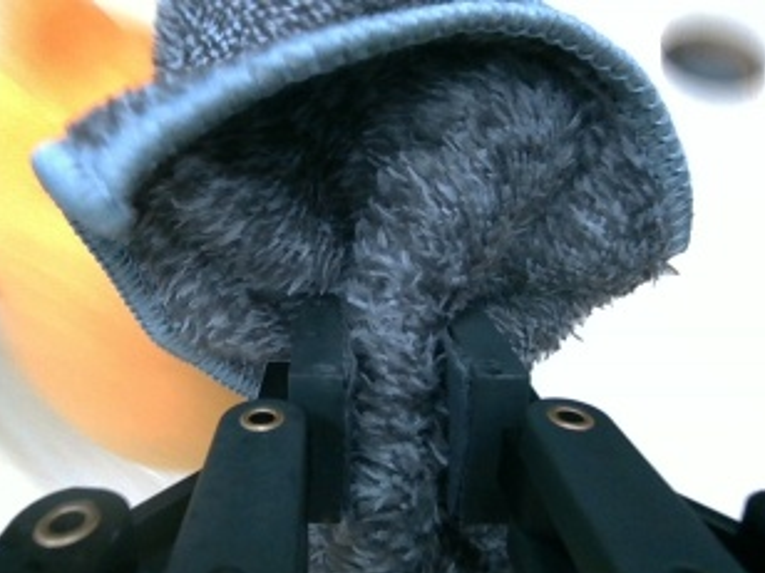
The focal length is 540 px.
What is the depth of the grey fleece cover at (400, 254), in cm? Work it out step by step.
Physical size ≈ 8.3 cm
Edge pixels: (217, 375), (652, 88)
Apparent size = √((652 - 217)² + (375 - 88)²) = 521 px
Depth = focal length · physical size / apparent size = 540 · 8.3 / 521 = 8.6 cm
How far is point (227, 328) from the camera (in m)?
0.092
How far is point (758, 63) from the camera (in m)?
0.282
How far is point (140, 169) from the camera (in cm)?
7.4
